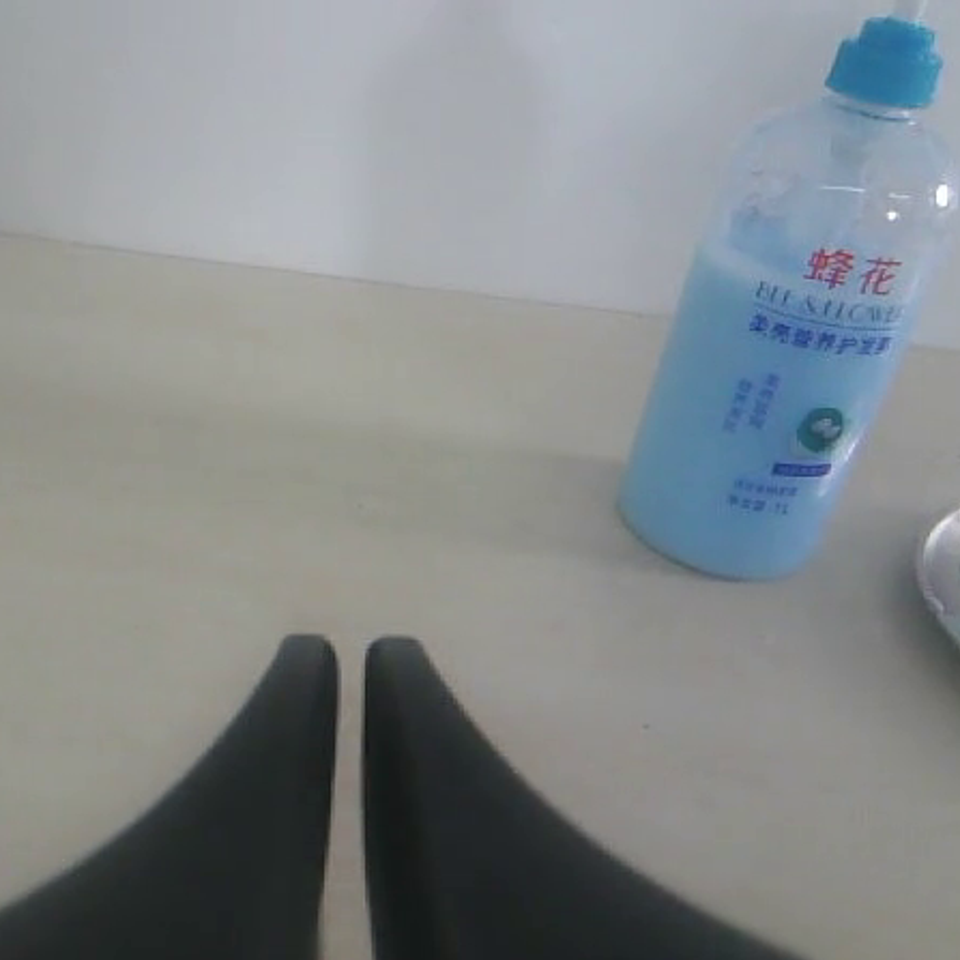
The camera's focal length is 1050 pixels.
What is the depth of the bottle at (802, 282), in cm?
38.3
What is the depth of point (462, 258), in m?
0.67
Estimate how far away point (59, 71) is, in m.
0.61
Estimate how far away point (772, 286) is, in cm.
39.2
